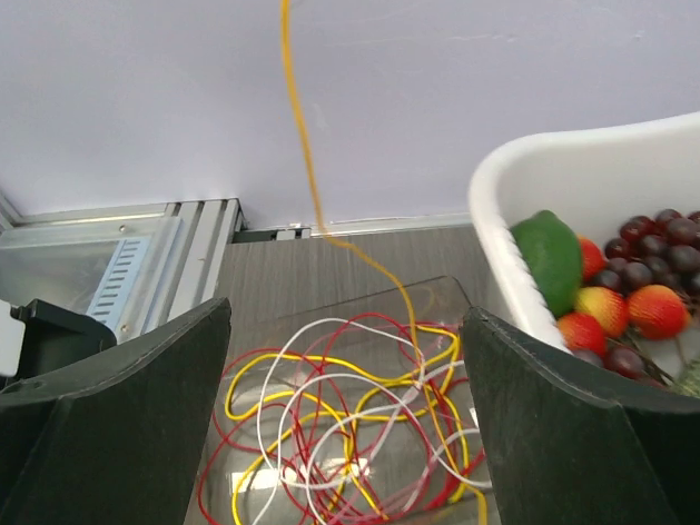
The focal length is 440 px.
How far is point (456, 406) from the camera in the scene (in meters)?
0.34

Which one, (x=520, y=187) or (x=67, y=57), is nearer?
(x=520, y=187)

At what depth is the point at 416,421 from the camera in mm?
327

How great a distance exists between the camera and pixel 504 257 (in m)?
0.24

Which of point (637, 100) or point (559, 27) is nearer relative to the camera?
point (559, 27)

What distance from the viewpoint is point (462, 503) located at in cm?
29.3

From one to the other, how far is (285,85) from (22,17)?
237 mm

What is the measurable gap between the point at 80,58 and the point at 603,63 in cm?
50.5

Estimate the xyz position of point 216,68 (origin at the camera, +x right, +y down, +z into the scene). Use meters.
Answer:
(-0.130, -0.189, 0.421)

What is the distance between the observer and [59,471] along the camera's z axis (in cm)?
6.5

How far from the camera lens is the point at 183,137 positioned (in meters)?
0.48

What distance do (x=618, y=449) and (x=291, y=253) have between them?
16.69 inches

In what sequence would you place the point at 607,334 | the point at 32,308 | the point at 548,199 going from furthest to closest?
the point at 548,199
the point at 607,334
the point at 32,308

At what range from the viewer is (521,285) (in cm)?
22.7

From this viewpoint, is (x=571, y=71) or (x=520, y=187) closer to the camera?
(x=520, y=187)

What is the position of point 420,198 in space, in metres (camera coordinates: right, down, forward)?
(0.086, -0.079, 0.535)

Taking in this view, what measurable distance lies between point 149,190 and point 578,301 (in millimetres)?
479

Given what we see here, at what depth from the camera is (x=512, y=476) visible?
103 millimetres

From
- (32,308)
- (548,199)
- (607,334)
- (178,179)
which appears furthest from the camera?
(178,179)

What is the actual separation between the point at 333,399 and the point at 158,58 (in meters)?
0.36

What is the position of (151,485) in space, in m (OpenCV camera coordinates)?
(-0.043, 0.049, 0.094)

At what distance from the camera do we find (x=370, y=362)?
37.0 cm

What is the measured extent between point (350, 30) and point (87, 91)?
27.3 cm
